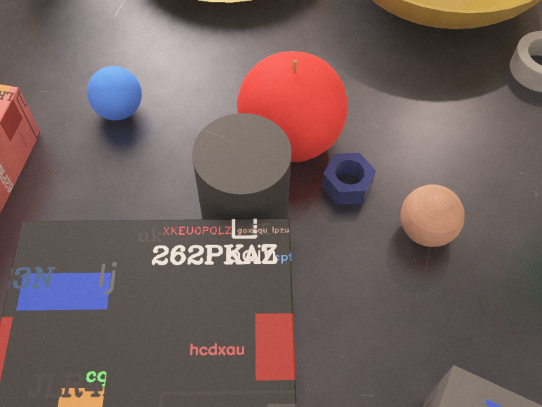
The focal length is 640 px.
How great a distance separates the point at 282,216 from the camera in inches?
16.55

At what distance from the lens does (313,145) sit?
433 mm

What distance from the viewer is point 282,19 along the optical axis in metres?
0.551

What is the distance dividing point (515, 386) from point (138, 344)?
0.227m

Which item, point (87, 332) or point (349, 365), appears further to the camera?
point (349, 365)

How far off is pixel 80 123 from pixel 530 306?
347 millimetres

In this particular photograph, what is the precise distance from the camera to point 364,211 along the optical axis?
45.3 cm

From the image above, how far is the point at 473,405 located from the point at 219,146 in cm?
20.0

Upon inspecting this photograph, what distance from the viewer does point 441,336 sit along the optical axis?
40.6 centimetres

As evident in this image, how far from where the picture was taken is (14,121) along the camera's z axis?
1.459ft

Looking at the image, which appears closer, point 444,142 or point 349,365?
point 349,365

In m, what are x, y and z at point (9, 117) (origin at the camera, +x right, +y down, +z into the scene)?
(-0.178, -0.059, 0.436)

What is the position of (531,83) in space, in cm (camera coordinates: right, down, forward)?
(20.6, -9.5, 50.8)

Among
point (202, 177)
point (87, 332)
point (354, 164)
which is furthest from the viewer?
point (354, 164)

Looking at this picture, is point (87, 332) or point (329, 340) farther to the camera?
point (329, 340)

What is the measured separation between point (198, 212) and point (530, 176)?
242 millimetres

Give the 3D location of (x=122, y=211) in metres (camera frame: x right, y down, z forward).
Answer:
(-0.104, 0.005, 0.451)

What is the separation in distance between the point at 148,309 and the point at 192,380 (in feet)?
0.153

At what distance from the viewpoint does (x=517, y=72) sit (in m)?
0.514

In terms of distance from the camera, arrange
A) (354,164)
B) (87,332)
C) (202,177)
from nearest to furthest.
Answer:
(87,332), (202,177), (354,164)

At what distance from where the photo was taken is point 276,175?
1.233ft

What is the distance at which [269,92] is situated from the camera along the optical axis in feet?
1.381

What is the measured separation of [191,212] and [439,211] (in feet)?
0.552
